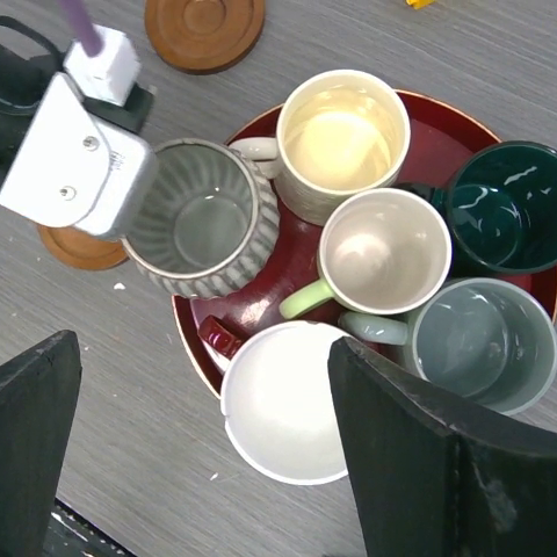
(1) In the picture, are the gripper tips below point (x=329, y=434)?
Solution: No.
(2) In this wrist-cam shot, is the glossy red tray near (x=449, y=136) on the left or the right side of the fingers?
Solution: Right.
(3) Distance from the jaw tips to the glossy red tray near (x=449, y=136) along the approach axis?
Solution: Roughly 281 millimetres.
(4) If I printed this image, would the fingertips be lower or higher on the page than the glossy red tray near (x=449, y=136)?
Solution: Lower.
